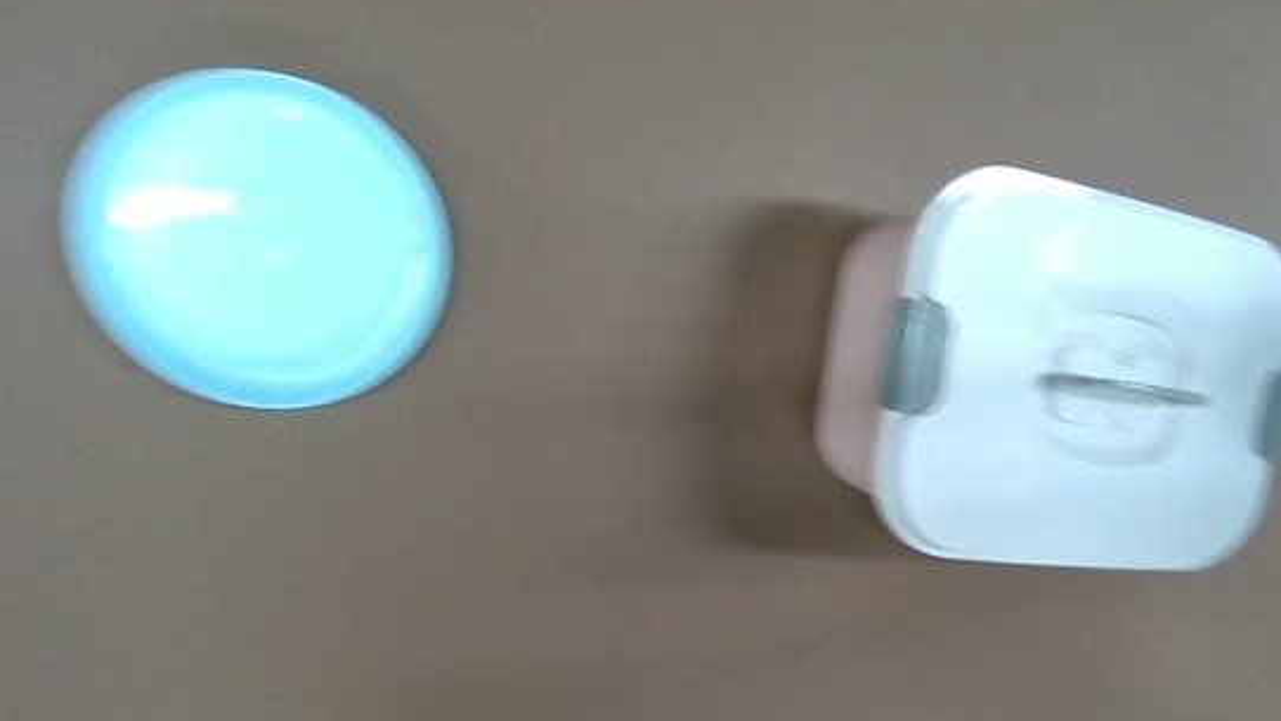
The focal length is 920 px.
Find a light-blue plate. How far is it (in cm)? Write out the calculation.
Pixel: (261, 237)
Edge pixels: (256, 72), (256, 405)
Span in the image = 405 - 72 = 333 px
Real span: about 18.4 cm
Distance from the camera = focal length * real span / span in the image = 920 * 18.4 / 333 = 50.8 cm
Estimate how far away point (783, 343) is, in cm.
66.4
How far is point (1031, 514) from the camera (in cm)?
58.8
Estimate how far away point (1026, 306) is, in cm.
55.5
